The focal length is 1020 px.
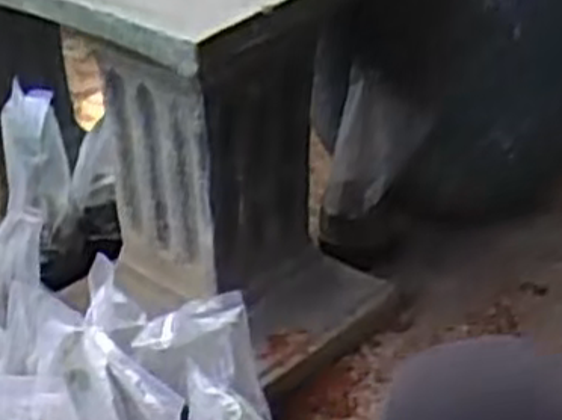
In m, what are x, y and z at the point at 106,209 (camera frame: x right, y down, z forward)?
(-0.217, -0.001, 1.255)

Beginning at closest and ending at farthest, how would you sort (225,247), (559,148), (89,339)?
(89,339) < (225,247) < (559,148)

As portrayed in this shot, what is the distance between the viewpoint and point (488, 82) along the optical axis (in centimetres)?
118.4

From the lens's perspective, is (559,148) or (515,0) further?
(559,148)

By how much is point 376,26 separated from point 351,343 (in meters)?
0.351

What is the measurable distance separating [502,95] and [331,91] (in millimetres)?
197

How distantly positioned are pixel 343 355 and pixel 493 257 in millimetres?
347

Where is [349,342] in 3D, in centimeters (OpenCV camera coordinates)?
(7.7, 15.0, 115.2)

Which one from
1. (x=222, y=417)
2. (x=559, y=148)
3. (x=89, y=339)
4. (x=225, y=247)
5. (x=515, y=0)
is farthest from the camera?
(x=559, y=148)

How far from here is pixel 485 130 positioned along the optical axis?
122.0 cm

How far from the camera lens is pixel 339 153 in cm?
125.4

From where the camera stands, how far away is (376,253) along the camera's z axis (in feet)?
4.223

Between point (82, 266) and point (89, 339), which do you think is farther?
point (82, 266)

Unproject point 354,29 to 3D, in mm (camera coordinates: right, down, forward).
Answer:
(76, -190, 1087)

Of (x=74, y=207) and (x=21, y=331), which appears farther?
(x=74, y=207)

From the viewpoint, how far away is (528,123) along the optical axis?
48.48 inches

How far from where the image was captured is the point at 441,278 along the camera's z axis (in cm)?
129.5

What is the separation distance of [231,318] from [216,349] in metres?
0.039

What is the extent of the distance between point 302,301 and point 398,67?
293mm

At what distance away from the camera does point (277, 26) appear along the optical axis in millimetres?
877

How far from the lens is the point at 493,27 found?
1.159 metres

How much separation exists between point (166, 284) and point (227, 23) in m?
0.385

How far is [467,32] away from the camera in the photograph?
1.164 metres
